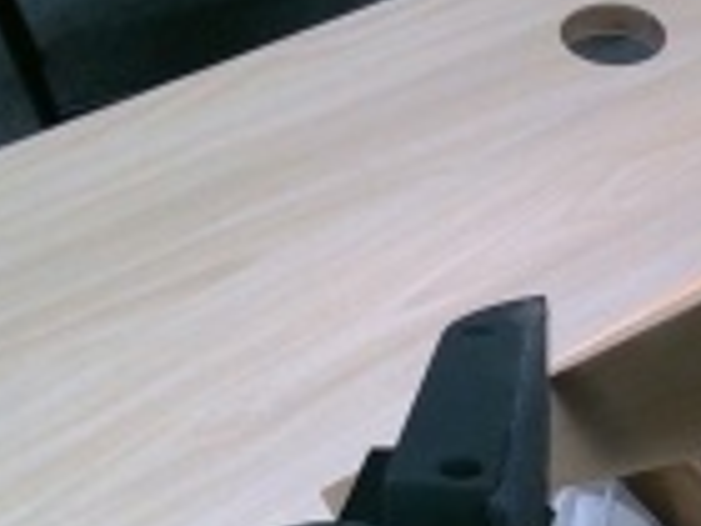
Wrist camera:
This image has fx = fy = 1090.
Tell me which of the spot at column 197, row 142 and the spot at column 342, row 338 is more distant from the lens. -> The spot at column 197, row 142.
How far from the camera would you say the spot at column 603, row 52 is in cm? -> About 50.0 centimetres.
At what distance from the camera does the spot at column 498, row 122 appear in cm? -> About 47.0 centimetres.
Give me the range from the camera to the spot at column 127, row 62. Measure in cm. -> About 159.3 centimetres.
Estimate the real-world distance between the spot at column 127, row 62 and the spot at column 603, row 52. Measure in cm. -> About 117.6 centimetres.
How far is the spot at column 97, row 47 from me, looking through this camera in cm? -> About 162.2 centimetres.
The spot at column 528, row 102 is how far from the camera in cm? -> About 47.7 centimetres.
